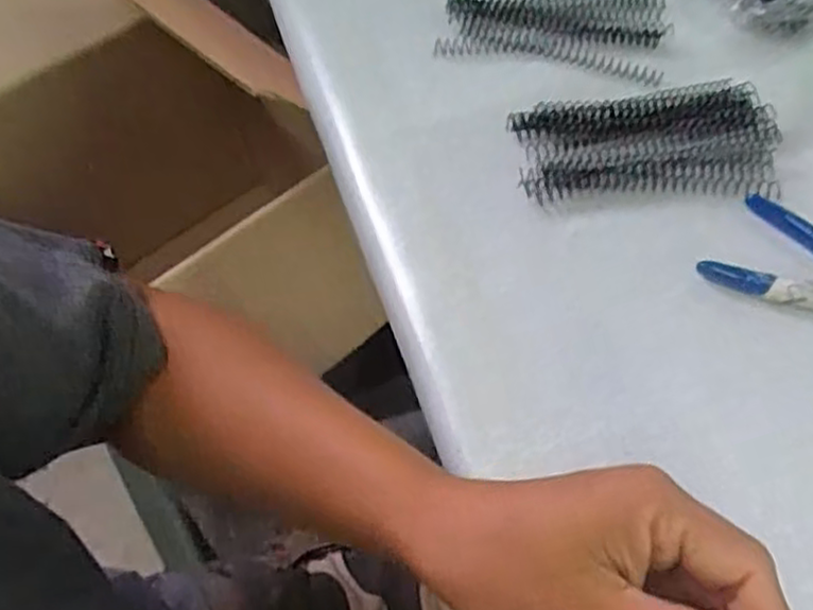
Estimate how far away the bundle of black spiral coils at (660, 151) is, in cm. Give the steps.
Edge pixels: (520, 142), (780, 132)
Actual size ≈ 16.8 cm
Apparent size = √((780 - 520)² + (142 - 132)²) = 260 px
Focal length ≈ 760 px
Distance from the camera = focal length · actual size / apparent size = 760 · 16.8 / 260 = 49.1 cm
